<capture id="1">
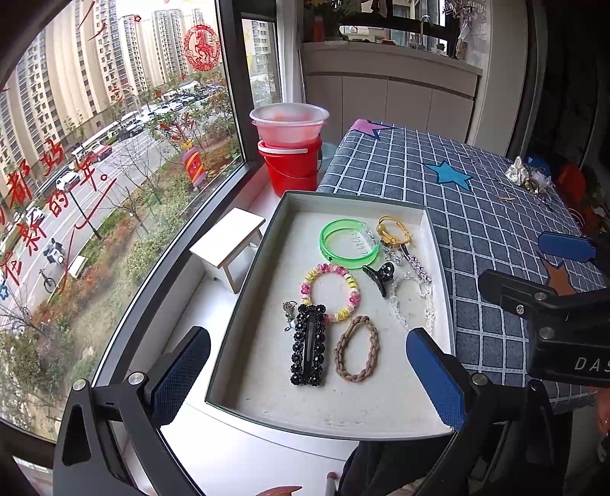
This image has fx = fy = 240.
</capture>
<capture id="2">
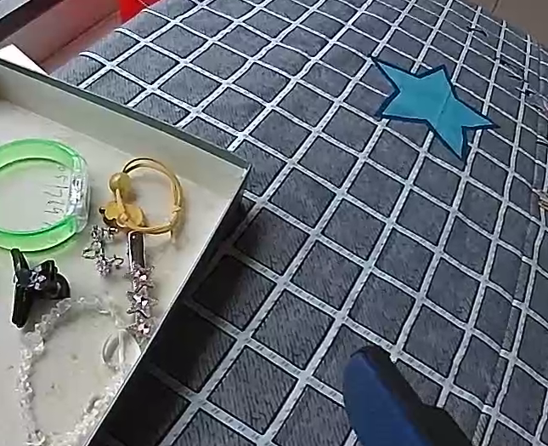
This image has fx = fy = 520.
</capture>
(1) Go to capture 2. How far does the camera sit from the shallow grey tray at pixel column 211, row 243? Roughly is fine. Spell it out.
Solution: twenty-seven centimetres
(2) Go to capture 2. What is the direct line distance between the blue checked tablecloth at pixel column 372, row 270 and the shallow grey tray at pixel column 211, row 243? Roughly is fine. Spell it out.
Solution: eleven centimetres
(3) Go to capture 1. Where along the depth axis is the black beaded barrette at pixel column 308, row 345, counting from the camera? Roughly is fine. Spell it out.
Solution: twenty-one centimetres
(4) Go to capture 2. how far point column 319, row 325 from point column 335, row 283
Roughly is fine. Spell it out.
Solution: three centimetres
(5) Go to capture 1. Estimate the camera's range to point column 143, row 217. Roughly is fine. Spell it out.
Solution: sixty-eight centimetres
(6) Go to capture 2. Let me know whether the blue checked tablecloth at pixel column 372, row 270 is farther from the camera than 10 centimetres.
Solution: yes
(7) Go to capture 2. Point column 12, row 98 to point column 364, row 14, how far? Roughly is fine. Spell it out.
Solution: thirty-six centimetres
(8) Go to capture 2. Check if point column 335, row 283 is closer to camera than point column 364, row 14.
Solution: yes
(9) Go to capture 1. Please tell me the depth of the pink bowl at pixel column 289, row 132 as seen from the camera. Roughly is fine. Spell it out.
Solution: ninety-six centimetres
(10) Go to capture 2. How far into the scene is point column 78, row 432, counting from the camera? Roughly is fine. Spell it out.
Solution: twenty-one centimetres
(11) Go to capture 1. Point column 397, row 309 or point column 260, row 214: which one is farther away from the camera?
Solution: point column 260, row 214
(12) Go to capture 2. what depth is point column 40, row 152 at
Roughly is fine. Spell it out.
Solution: twenty-nine centimetres
